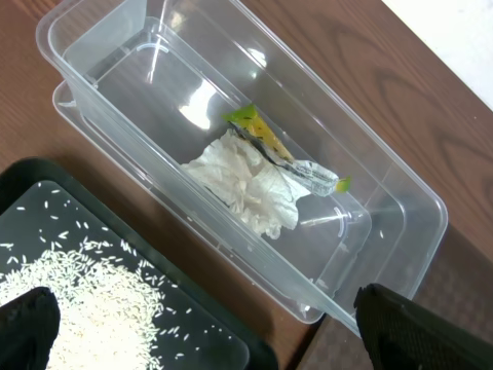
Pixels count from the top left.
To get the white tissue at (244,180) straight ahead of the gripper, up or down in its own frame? Move the gripper down.
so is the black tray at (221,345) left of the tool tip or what no
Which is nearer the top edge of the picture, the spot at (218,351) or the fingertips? The fingertips are nearer the top of the picture than the spot at (218,351).
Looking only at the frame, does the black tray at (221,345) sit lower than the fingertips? Yes.
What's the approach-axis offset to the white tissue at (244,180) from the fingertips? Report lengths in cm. I'd say 20 centimeters.
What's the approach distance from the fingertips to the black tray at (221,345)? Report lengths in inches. That'd be 5 inches.
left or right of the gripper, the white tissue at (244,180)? I'm going with right.
